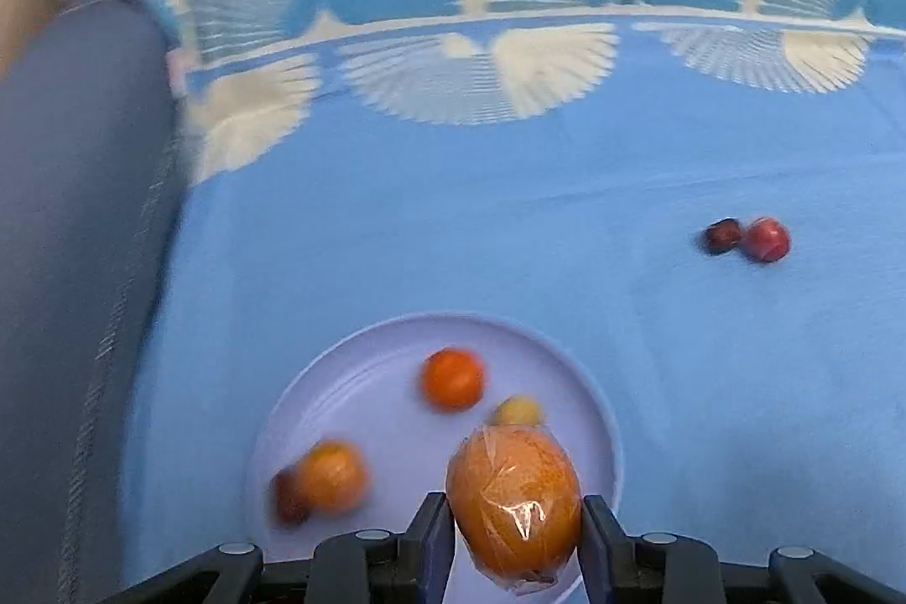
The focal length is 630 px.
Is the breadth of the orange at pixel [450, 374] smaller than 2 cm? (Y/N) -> N.
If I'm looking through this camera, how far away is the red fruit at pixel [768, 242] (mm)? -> 402 mm.
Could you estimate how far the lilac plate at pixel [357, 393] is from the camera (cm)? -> 36.4 cm.
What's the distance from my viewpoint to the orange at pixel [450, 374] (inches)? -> 13.7 in.
